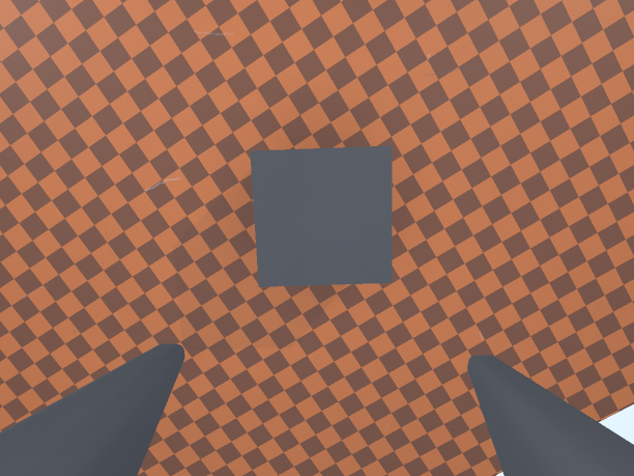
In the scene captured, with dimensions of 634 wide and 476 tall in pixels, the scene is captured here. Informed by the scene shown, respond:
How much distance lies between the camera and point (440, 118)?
0.20 metres

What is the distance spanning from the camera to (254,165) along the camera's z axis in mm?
155

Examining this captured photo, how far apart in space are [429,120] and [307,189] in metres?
0.08

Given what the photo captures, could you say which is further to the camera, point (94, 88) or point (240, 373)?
point (240, 373)

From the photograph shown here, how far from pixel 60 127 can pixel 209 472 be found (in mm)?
202

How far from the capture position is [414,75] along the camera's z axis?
0.20m

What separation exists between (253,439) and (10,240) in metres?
0.17

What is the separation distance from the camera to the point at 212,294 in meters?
0.22

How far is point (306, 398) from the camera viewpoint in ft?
0.75

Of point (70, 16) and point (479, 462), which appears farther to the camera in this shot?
point (479, 462)

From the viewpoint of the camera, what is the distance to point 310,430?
233 millimetres

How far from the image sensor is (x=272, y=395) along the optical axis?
0.23 metres

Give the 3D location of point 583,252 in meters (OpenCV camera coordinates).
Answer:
(0.137, 0.007, 0.213)

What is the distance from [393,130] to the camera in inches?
8.01

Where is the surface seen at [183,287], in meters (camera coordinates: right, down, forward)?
(-0.070, 0.026, 0.219)

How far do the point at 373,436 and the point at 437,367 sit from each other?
54mm

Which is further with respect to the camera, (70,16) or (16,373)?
(16,373)
